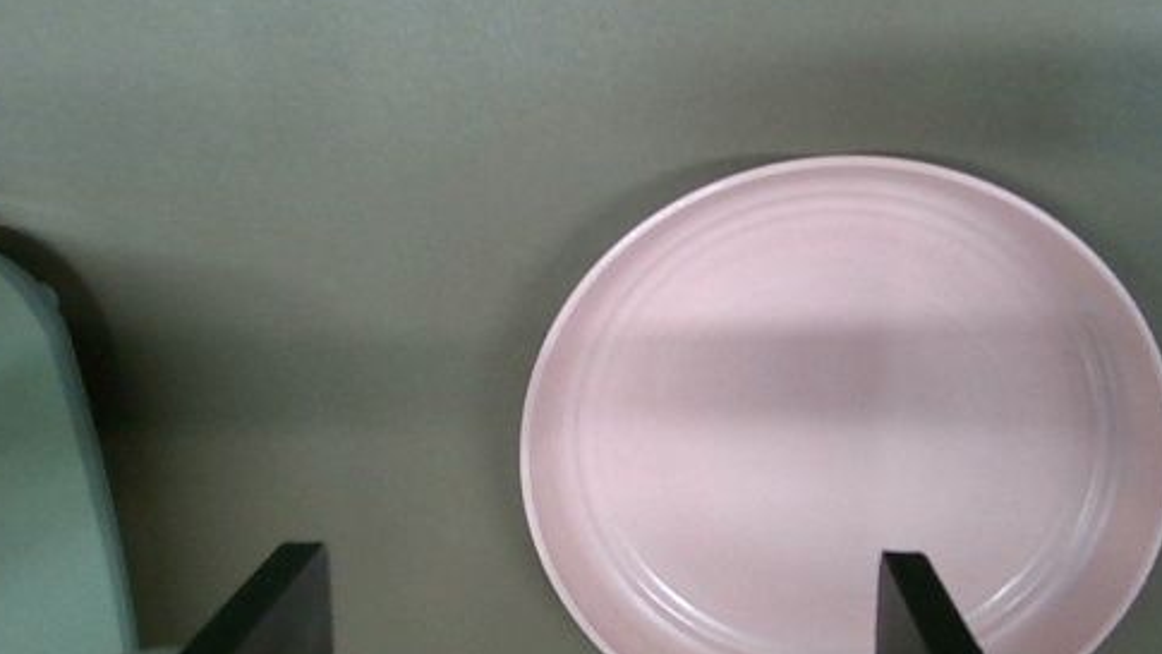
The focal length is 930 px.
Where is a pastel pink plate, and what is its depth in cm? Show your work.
Position in the image: (839, 360)
Endpoints: (547, 571), (1141, 321)
Size in pixels = sqrt((1141 - 547)**2 + (571 - 321)**2) = 644 px
Actual size ~ 19.9 cm
Depth = focal length * actual size / size in pixels = 930 * 19.9 / 644 = 28.7 cm
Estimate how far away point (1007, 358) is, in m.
0.29
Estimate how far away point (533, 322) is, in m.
0.31
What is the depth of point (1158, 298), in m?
0.29
